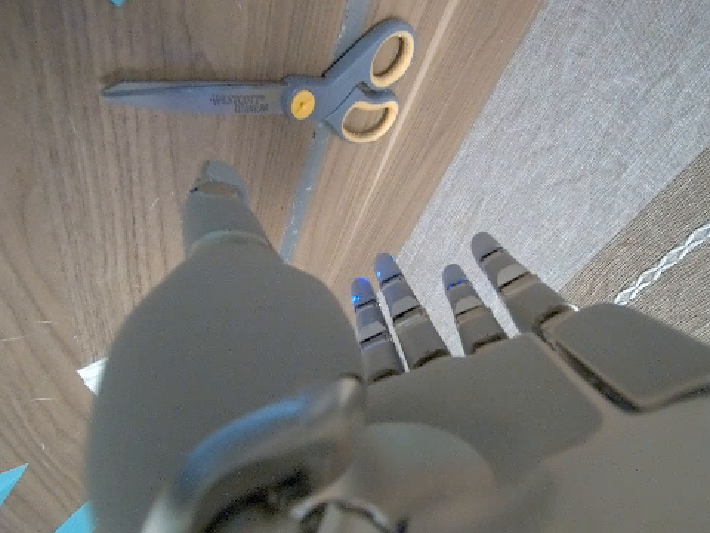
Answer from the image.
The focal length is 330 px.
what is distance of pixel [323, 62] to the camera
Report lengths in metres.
0.215 m.
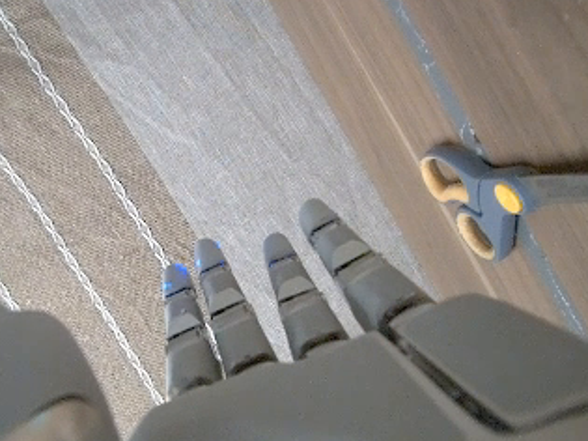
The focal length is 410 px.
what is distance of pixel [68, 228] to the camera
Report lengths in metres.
0.510 m.
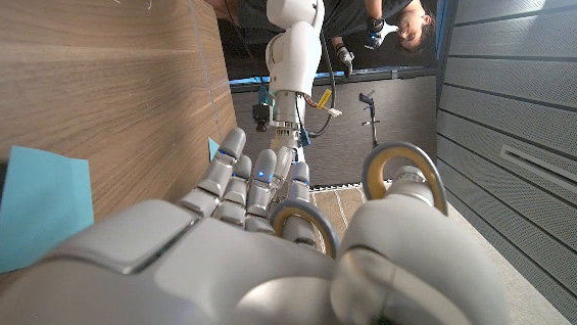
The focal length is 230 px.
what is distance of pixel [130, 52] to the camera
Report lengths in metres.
0.318 m.
